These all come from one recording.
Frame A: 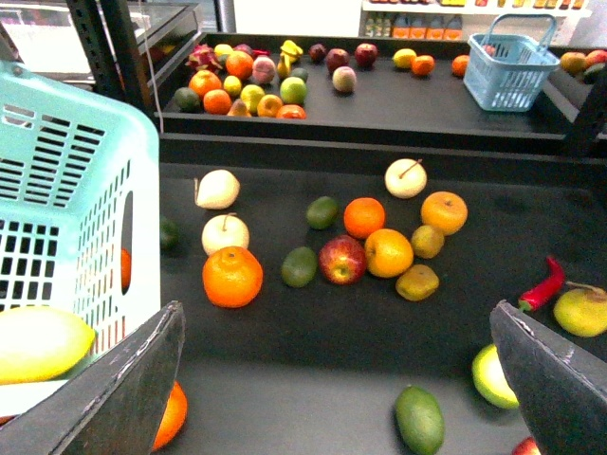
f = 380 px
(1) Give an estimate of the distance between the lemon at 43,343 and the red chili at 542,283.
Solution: The lemon at 43,343 and the red chili at 542,283 sit about 30 inches from each other.
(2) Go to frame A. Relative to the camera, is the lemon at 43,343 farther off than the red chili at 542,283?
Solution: no
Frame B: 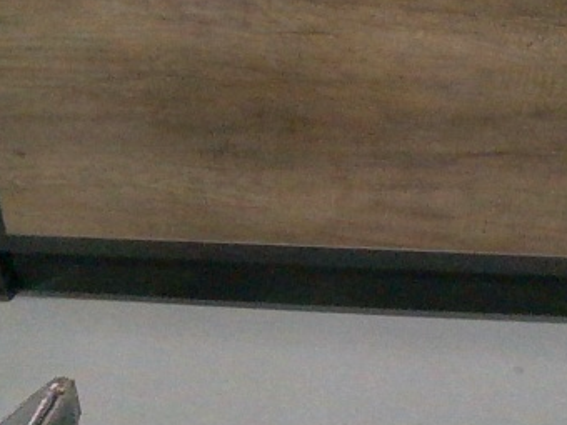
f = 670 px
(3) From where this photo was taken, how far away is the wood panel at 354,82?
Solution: The range from the camera to the wood panel at 354,82 is 33 inches.
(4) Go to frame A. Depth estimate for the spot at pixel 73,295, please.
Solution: The photo places the spot at pixel 73,295 at a depth of 18 inches.
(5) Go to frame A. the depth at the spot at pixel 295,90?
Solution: The camera is separated from the spot at pixel 295,90 by 47 inches.
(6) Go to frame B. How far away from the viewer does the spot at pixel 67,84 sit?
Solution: The spot at pixel 67,84 lies at roughly 34 inches from the camera.
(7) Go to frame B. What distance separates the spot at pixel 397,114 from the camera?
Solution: The distance from the camera to the spot at pixel 397,114 is 33 inches.
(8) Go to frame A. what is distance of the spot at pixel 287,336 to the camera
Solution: From the look of it, the spot at pixel 287,336 is 24 inches from the camera.
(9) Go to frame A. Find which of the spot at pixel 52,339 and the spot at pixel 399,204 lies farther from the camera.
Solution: Ranking the spot at pixel 52,339 and the spot at pixel 399,204 by depth, the farther comes out as the spot at pixel 399,204.
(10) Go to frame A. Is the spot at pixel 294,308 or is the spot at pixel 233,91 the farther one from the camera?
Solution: Of the spot at pixel 294,308 and the spot at pixel 233,91, the one sitting further away is the spot at pixel 233,91.
